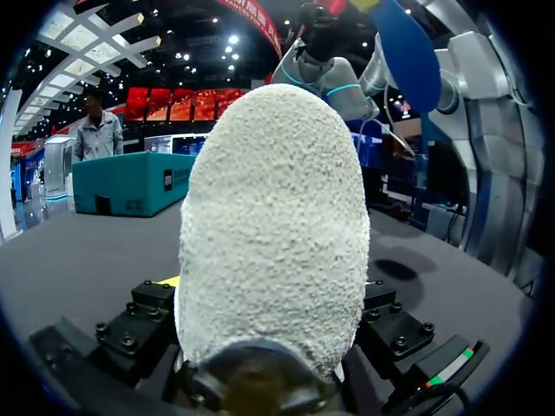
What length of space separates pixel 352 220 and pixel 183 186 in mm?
577

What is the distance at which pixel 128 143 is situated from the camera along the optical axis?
13.282ft

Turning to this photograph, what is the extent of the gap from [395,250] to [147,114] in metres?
6.295

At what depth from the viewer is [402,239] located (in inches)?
11.09

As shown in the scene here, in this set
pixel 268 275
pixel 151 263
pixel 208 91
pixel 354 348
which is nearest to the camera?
pixel 268 275

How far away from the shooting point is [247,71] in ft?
14.551

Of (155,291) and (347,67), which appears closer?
(155,291)

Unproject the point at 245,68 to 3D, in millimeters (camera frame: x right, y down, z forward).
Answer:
(-771, -4155, 4272)

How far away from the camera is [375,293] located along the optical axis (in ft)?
0.215

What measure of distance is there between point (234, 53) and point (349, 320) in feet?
18.368

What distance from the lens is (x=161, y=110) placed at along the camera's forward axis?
14.175 ft

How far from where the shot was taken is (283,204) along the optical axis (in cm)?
5.0

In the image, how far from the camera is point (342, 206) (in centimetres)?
5.3

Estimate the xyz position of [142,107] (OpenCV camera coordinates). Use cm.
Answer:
(-397.6, -307.4, 398.7)

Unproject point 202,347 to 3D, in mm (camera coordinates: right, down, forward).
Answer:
(-21, 43, 42)

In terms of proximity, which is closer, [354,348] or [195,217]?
[195,217]

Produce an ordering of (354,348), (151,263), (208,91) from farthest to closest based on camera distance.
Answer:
(208,91) → (151,263) → (354,348)

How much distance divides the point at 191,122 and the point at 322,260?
5.964 meters

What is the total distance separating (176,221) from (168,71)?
6140 mm

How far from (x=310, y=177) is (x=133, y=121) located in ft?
20.797

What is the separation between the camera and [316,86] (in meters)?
0.359

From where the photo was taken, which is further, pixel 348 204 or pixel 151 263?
pixel 151 263

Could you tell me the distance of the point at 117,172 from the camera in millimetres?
294
